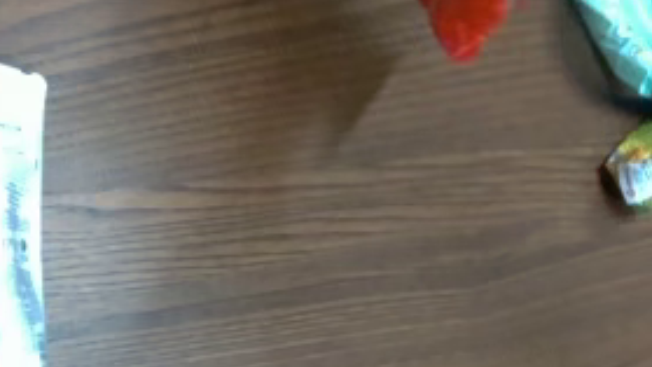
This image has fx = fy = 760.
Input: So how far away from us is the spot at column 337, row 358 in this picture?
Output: 479 mm
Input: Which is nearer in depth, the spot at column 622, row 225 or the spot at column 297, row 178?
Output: The spot at column 297, row 178
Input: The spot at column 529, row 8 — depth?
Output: 610 mm
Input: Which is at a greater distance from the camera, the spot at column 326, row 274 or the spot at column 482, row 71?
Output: The spot at column 482, row 71
